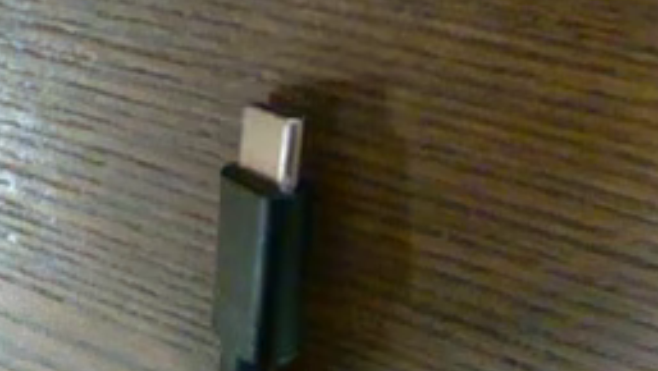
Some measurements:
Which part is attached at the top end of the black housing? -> A shiny metal plug tip sticks out of the top of the black housing.
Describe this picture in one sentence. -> A slightly blurry close-up shows the end of a black cable with a metal USB-C style plug, lying on a brown wood-grain surface.
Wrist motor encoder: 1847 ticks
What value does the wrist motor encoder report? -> 1847 ticks
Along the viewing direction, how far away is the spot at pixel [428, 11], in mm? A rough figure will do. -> Measured from the camera, the spot at pixel [428, 11] is 79 mm away.
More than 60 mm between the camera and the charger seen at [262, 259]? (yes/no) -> yes
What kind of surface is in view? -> It is a brown surface with a streaky wood-grain pattern.
